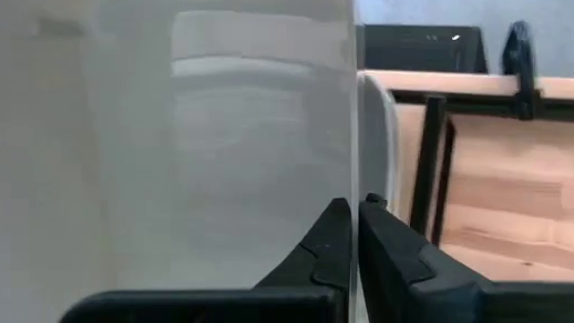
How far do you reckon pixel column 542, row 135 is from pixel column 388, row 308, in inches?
14.5 in
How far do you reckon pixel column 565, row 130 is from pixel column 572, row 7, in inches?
36.2 in
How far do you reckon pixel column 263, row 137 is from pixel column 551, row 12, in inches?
46.9 in
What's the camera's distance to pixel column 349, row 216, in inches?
3.6 in
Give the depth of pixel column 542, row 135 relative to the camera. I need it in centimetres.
34.3 cm
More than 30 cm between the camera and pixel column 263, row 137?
no
